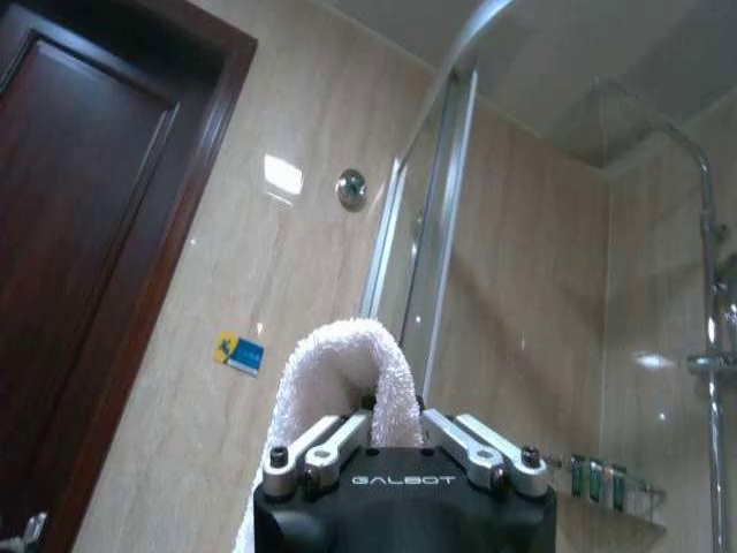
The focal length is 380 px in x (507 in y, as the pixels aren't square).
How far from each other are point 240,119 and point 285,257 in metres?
0.36

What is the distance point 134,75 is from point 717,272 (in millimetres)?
1821

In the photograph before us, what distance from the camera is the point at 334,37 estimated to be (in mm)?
1312

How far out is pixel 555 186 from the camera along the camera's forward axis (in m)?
1.46

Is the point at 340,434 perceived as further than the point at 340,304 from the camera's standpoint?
No

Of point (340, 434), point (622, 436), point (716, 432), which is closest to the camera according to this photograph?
point (340, 434)

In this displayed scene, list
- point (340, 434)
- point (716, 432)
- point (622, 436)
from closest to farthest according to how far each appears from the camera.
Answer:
point (340, 434) < point (716, 432) < point (622, 436)

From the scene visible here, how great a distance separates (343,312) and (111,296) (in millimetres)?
662

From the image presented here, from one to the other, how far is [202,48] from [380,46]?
1.979 feet

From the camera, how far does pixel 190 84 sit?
1242 mm

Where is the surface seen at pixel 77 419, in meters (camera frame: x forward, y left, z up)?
(0.969, 0.769, -0.274)

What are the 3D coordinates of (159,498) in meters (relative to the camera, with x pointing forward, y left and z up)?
(0.896, 0.513, -0.395)

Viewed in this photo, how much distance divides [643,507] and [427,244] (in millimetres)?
920

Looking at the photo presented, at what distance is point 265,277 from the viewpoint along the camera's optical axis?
108.1 cm

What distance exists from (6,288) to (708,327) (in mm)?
1913

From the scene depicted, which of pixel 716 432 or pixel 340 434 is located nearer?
pixel 340 434

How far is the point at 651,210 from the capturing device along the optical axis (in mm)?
1330

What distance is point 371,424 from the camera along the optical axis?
169 millimetres

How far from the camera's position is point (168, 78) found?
1.23m

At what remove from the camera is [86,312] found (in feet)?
3.38

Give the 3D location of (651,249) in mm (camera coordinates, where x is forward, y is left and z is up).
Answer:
(1296, -978, 81)

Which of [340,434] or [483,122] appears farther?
[483,122]

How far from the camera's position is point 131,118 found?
46.60 inches
